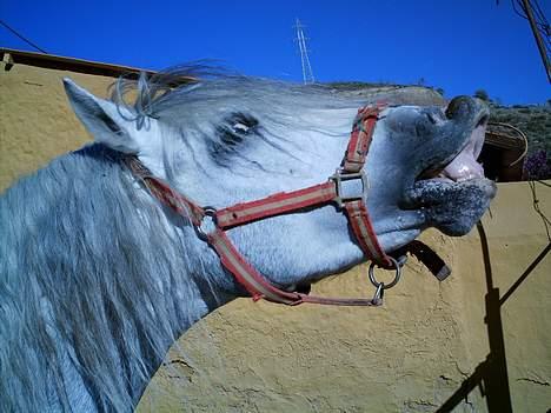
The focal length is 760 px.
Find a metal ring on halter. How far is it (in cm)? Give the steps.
Location: (396, 275)
Endpoints: (371, 281), (403, 264)
Size in the image = sqrt((403 - 371)^2 + (281 - 264)^2) = 36 px
Actual size: about 5.3 cm
Distance = focal length * actual size / size in the image = 760 * 5.3 / 36 = 111.9 cm
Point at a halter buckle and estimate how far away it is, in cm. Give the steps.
Location: (349, 177)
Endpoints: (336, 190), (367, 180)
Size in the image = sqrt((367 - 336)^2 + (190 - 180)^2) = 33 px
Actual size: about 4.6 cm
Distance = focal length * actual size / size in the image = 760 * 4.6 / 33 = 105.9 cm
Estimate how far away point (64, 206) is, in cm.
102.6
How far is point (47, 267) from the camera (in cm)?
101.2
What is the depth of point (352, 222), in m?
1.063
